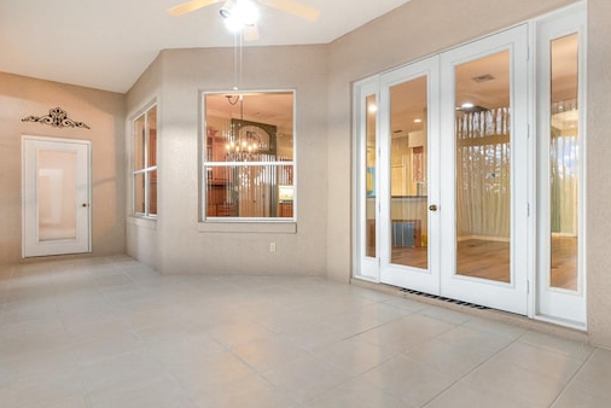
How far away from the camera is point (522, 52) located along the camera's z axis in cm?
283

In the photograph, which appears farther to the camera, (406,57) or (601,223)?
(406,57)

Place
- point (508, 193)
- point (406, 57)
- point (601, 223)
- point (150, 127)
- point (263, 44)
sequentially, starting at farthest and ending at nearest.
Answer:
1. point (150, 127)
2. point (263, 44)
3. point (406, 57)
4. point (508, 193)
5. point (601, 223)

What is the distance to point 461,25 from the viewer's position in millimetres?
3150

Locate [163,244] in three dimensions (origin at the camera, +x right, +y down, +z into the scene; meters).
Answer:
(-1.96, 0.55, 5.13)

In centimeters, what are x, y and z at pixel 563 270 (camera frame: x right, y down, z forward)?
(202, 52, 272)

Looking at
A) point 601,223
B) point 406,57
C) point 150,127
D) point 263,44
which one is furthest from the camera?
point 150,127

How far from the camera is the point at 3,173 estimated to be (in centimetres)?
609

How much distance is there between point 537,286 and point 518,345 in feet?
1.99

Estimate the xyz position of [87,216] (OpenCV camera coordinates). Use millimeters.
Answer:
(-3963, 220, 6809)

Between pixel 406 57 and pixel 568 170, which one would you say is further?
pixel 406 57

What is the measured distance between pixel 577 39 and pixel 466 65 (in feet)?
2.83

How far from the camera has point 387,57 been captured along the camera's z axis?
3.87 meters

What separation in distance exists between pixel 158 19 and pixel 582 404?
16.5ft

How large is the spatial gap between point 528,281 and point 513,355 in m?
0.75

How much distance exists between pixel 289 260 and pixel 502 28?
3.47 meters

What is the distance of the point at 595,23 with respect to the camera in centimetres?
236

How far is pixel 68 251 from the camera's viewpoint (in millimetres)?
6678

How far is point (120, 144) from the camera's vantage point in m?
7.10

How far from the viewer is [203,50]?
498 cm

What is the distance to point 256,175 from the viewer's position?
5.05 metres

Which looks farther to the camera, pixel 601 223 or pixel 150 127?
pixel 150 127

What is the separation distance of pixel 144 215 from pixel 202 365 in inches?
175
